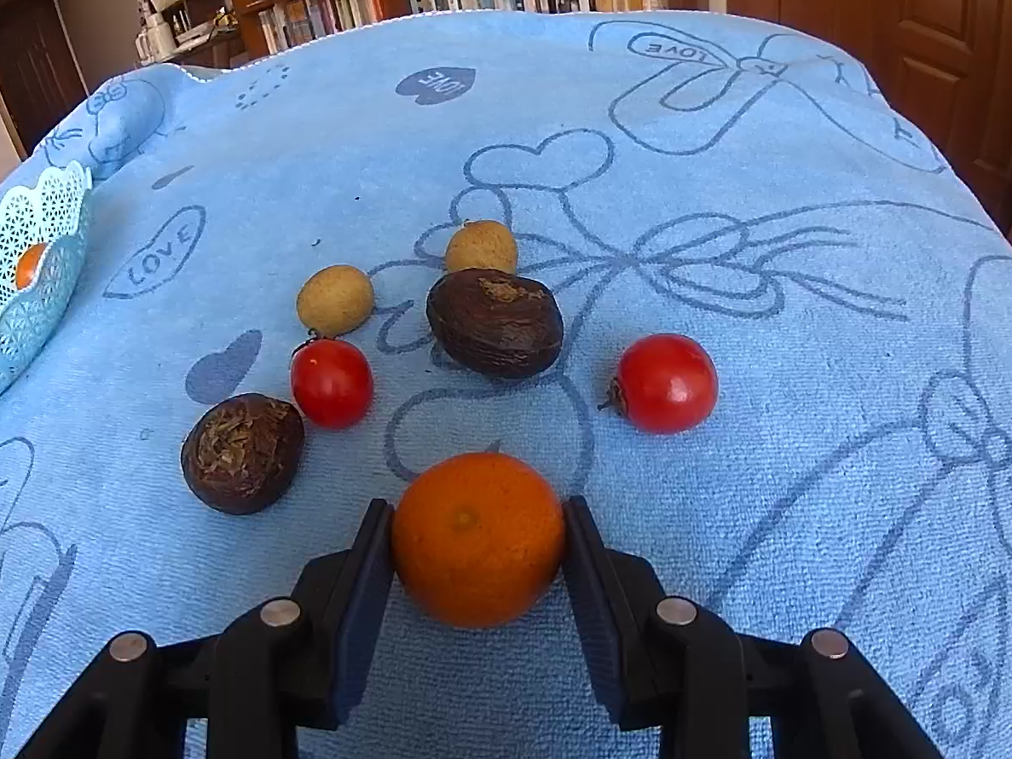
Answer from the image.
In photo terms, if a rope tied to the blue cloth at <905, 468> is pulled rightwards, does the blue cloth at <905, 468> move away from the centre or toward the centre?
away from the centre
For the quickest grab of the small red tomato at <332, 379>, should the gripper parked at the left or right edge of the picture be used?
left
Were the small red tomato at <332, 379> swapped with the dark brown fruit at <498, 321>, would the small red tomato at <332, 379> move toward the right side of the frame?
yes
Does the right side of the frame lie nearer to the blue cloth at <905, 468> than the left side does?
yes
